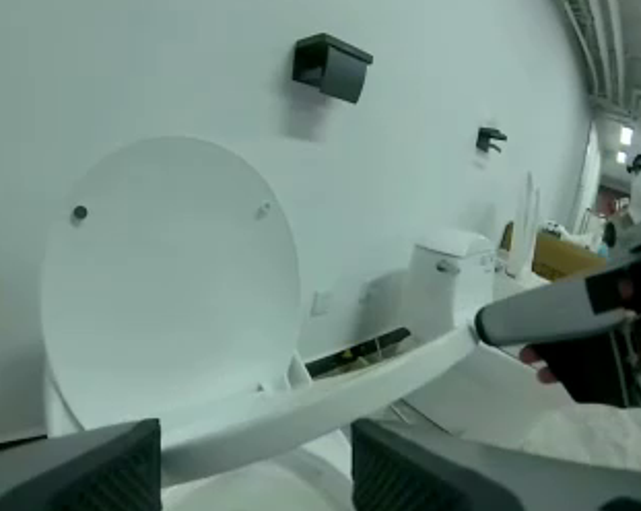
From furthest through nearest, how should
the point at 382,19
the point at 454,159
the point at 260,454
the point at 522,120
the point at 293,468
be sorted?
the point at 522,120, the point at 454,159, the point at 382,19, the point at 293,468, the point at 260,454

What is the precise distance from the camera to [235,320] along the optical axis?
43.3 centimetres

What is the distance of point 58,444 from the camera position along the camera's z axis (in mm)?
50

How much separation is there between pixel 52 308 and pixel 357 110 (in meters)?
0.889

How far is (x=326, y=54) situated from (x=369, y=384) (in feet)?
2.386

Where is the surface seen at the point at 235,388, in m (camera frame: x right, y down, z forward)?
(-0.126, 0.208, 0.444)

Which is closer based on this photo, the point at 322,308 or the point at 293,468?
the point at 293,468

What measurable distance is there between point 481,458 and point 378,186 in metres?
1.042

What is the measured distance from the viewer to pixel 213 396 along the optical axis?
417 millimetres

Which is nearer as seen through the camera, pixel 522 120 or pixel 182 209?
pixel 182 209

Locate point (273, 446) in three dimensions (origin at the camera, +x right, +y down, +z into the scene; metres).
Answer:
(-0.013, 0.062, 0.090)

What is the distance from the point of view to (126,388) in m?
0.326

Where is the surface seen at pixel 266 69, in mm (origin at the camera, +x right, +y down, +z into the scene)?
(-110, -436, 659)

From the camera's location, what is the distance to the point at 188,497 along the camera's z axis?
1.195ft

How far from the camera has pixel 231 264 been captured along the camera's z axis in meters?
0.419

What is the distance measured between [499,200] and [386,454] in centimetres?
218.1

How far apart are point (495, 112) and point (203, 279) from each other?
68.50 inches

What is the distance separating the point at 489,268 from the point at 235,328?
1.070 meters

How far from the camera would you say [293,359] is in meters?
0.509

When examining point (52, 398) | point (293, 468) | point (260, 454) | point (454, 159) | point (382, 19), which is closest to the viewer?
point (260, 454)

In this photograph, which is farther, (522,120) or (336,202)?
(522,120)

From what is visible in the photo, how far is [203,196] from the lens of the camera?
37.8 centimetres

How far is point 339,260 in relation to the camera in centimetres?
104.4
